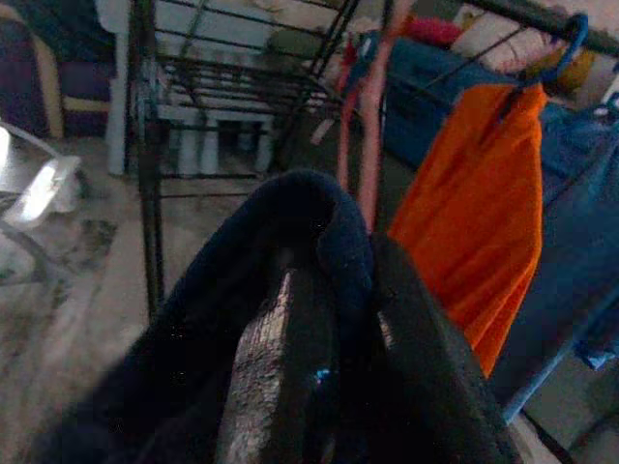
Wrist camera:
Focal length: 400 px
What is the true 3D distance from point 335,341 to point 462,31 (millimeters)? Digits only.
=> 1317
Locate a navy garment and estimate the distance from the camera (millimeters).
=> 289,242, 88 mm
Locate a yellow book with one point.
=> can't see any yellow book
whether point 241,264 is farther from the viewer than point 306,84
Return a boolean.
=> false
